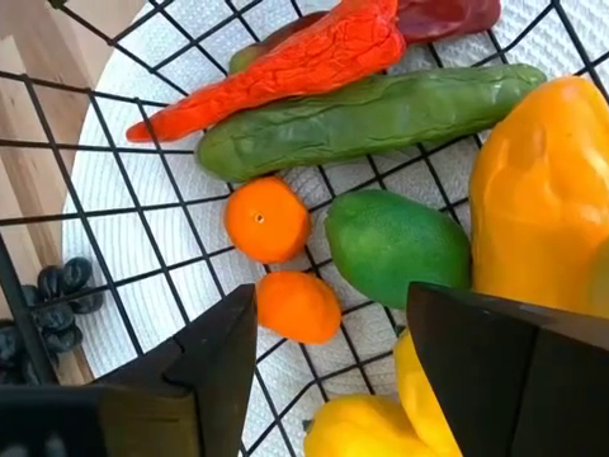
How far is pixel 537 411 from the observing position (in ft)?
0.196

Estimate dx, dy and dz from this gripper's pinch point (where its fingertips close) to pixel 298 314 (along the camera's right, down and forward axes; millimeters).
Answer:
(-11, 21, 80)

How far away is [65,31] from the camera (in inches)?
10.06

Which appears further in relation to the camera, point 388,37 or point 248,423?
point 248,423

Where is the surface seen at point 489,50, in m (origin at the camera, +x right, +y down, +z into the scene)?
(0.089, -0.086, 0.199)

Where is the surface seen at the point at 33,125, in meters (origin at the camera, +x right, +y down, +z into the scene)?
(-0.178, -0.068, 0.264)

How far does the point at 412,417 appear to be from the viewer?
17.6 centimetres

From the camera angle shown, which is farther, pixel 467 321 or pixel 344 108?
pixel 344 108

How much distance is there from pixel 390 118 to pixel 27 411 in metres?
0.165

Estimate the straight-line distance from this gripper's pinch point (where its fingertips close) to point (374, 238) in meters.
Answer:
0.067

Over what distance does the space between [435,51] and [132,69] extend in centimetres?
17.3

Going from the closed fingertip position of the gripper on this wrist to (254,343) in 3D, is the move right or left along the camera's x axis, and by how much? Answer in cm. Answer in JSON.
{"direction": "left", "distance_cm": 2.0}

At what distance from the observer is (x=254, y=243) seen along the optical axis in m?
0.196

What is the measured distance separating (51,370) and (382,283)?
0.122 m

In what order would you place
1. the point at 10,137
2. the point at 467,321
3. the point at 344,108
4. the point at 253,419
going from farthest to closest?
the point at 10,137, the point at 253,419, the point at 344,108, the point at 467,321

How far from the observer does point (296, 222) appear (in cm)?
19.7

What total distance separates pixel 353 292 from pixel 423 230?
6.6 cm

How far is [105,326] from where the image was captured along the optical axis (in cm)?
25.9

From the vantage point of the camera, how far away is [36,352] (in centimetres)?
11.6

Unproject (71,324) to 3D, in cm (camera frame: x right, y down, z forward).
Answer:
(-14.0, 5.7, 24.2)

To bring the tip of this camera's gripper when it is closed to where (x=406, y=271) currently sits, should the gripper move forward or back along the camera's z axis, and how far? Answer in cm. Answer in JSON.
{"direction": "forward", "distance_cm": 6.1}

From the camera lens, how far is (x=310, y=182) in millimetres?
224

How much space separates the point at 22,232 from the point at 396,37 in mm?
263

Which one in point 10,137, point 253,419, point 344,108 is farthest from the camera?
point 10,137

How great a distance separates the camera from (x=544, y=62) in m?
0.196

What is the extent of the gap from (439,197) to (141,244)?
0.573ft

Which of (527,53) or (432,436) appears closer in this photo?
(432,436)
